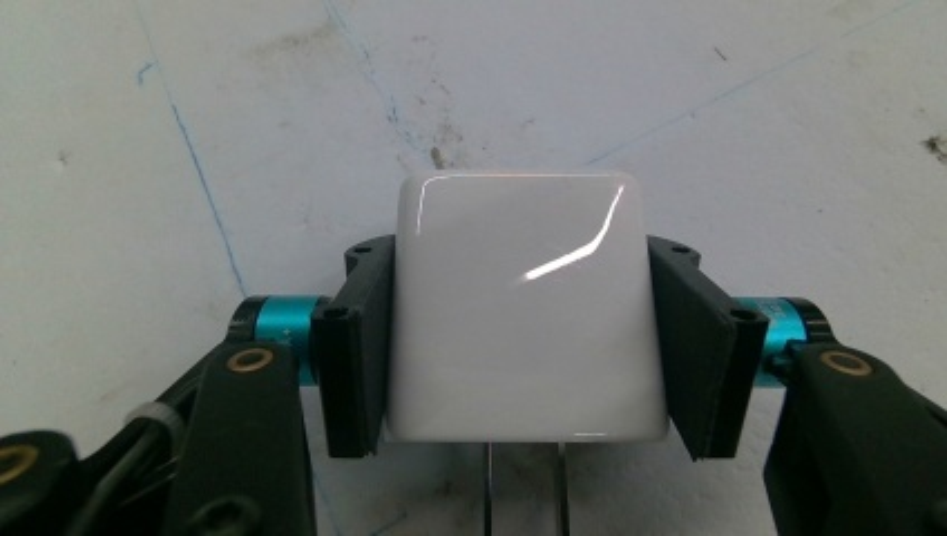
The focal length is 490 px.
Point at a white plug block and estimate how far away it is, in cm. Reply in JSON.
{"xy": [528, 362], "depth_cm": 7.2}
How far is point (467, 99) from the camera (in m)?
0.135
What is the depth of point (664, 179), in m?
0.123
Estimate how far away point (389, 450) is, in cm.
10.2
